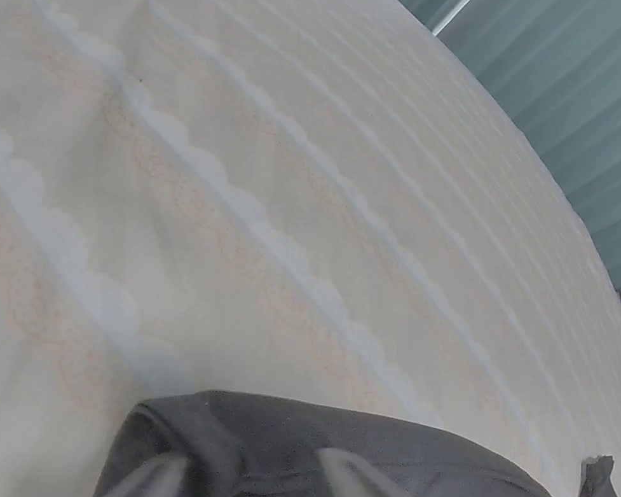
3D dist point 434,162 to point 339,367: 25.5 centimetres
point 237,112 depth estimate: 18.7 centimetres
camera-to-point 339,367 distance: 14.2 centimetres
distant one of point 442,160, point 404,217: point 442,160
camera depth of point 349,284: 17.1 centimetres
greater camera distance (point 238,372, point 434,162): point 434,162
line length point 404,217 to point 442,160: 14.8 centimetres
